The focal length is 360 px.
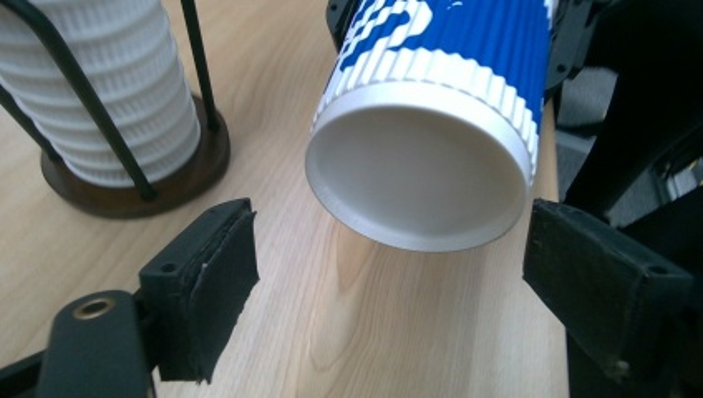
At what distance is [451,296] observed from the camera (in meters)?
0.209

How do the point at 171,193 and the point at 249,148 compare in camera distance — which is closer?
the point at 171,193

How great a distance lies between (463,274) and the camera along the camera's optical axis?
0.218m

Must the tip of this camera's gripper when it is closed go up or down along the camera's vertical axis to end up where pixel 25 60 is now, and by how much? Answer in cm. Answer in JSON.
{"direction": "up", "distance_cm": 6.2}

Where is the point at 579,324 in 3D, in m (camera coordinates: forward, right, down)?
(0.078, 0.050, 0.027)

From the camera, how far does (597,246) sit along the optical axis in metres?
0.072

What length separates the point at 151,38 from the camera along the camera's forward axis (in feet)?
0.533

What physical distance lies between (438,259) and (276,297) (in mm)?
99

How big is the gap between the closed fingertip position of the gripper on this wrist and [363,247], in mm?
108

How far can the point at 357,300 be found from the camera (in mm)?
200

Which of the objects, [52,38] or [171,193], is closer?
[52,38]

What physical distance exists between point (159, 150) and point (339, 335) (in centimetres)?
14.1

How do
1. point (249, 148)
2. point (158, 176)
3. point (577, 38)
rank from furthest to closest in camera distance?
point (249, 148) > point (158, 176) > point (577, 38)

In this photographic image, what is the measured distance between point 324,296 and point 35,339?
137 millimetres

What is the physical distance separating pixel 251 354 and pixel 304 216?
0.278 ft

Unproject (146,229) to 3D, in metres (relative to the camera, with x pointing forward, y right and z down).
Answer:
(0.207, -0.119, 0.018)

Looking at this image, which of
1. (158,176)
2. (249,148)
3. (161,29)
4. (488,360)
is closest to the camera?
(161,29)

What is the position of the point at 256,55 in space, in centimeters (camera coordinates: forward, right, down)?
(31.4, -8.4, -12.6)

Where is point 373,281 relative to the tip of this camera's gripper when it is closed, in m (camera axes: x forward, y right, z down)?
(0.094, 0.003, 0.040)

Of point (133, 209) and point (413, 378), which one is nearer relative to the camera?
point (413, 378)

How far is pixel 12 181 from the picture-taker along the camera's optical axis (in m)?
0.212

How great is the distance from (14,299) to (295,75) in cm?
23.5

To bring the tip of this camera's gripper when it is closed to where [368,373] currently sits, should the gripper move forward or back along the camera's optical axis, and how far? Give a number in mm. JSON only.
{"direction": "forward", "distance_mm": 65}

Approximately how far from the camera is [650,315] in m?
0.063

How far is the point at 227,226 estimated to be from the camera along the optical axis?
83mm

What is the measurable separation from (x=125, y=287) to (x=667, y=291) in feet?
0.707

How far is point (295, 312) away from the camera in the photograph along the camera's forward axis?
19.1cm
